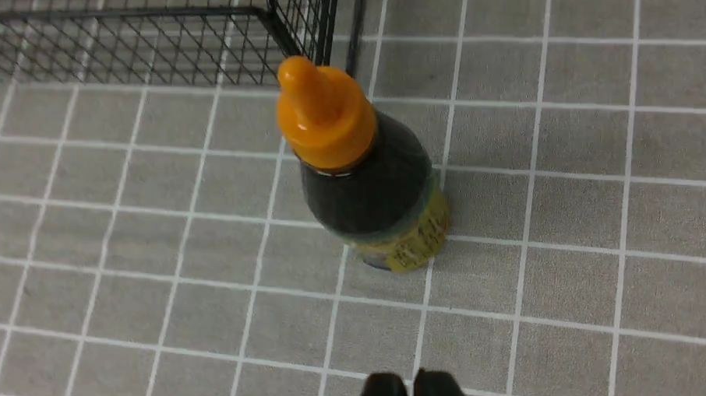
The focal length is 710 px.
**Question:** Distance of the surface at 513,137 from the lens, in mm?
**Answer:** 391 millimetres

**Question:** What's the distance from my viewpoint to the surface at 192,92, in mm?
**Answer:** 451 millimetres

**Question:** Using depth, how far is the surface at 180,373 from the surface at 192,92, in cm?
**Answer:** 17.4 centimetres

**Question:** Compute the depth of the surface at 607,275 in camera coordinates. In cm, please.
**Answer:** 35.5 centimetres

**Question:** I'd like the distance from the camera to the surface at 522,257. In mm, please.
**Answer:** 368 millimetres

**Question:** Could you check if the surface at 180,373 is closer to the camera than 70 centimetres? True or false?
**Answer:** true

